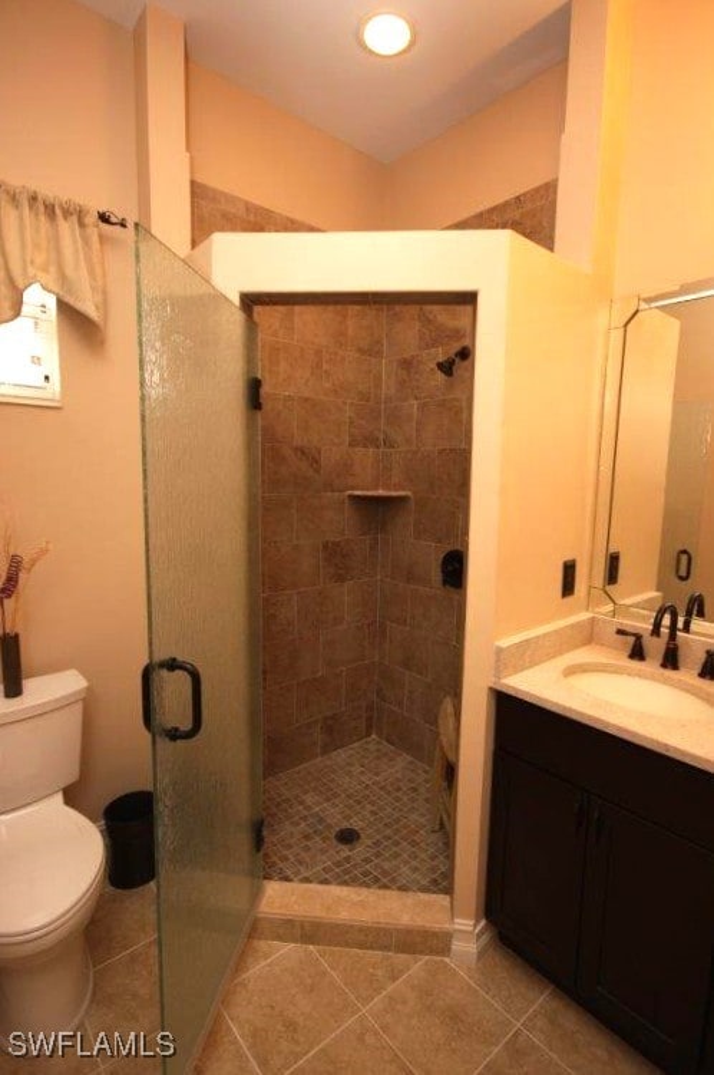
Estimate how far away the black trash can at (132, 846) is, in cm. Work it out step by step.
Edges: (128, 792), (131, 890)
True span: about 36.9 cm
Span in the image = sqrt((131 - 128)^2 + (890 - 792)^2) = 98 px
Focal length: about 510 px
Depth = focal length * true span / span in the image = 510 * 36.9 / 98 = 192.0 cm
